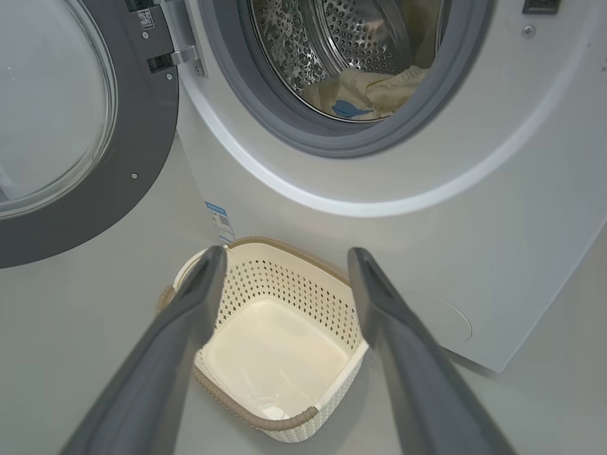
Seen from the camera, the spot at (202, 62) lies at a depth of 15.3 inches.
In this image, the depth of the spot at (136, 200) is roughly 16.1 inches.
From the viewpoint of this photo, the spot at (452, 114) is 11.1 inches away.
The distance from the camera to the spot at (478, 110) is 10.5 inches.
From the viewpoint of this photo, the spot at (411, 150) is 12.6 inches away.
